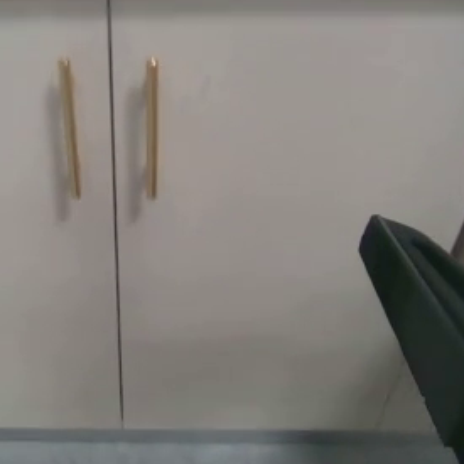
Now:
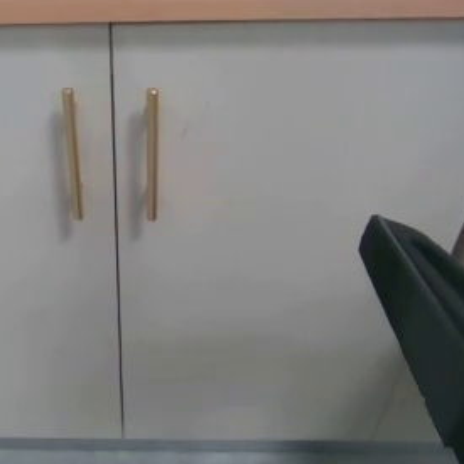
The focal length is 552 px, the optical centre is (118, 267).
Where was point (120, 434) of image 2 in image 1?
[119, 426]
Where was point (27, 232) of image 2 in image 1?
[24, 213]
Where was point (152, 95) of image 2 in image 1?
[152, 67]
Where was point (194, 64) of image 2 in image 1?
[195, 36]
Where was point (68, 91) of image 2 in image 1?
[64, 63]
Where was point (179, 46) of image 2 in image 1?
[180, 16]
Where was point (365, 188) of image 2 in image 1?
[370, 166]
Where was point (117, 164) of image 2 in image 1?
[116, 141]
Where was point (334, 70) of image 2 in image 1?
[340, 41]
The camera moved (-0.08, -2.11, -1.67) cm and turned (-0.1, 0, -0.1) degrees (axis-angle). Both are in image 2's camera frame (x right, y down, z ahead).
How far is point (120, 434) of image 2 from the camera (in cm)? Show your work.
In image 1: (119, 426)
Lens distortion: small
Without the rotation = (119, 426) rotated by (0.1, 0, 0.1) degrees = (119, 425)
Parallax in y = 425 - 434 = -9 px, too small to triangulate
Depth by eye: about 88.3 cm
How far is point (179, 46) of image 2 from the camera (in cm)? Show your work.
In image 1: (180, 16)
Lens distortion: small
Without the rotation = (180, 16) rotated by (0.1, 0, 0.1) degrees = (180, 15)
Parallax in y = 15 - 46 = -31 px
Pixels from centre = 15 - 267 = -252 px
Depth = (focal length * move down - pixels from centre * move ahead) / parallax = (552 * (-2.11) - (-252) * (-1.67)) / (-31) = (-1164.72 - 420.84) / (-31) = -1585.56 / (-31) = 51.1 cm
